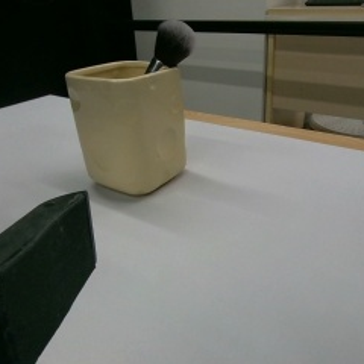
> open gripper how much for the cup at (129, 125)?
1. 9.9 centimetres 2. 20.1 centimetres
1
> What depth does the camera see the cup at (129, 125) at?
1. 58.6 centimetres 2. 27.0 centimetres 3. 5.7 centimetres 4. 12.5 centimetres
2
